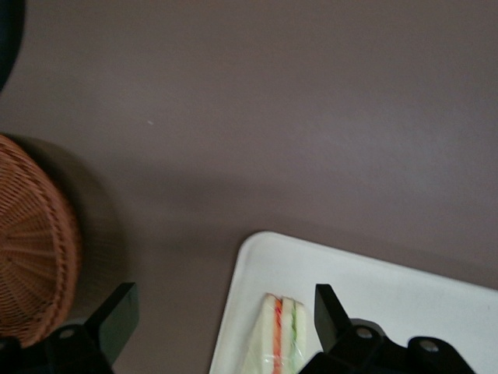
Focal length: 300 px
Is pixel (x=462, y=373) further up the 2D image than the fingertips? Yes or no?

No.

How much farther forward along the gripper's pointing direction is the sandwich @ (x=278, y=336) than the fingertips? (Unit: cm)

Approx. 16.3 cm.

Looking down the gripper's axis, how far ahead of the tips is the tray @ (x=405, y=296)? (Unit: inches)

6.3 in from the fingertips.

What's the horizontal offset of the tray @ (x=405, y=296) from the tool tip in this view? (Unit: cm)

About 18.7 cm to the right, I think.

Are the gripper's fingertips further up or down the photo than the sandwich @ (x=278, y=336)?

In the photo, the gripper's fingertips appear further up.

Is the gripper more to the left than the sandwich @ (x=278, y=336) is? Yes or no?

yes

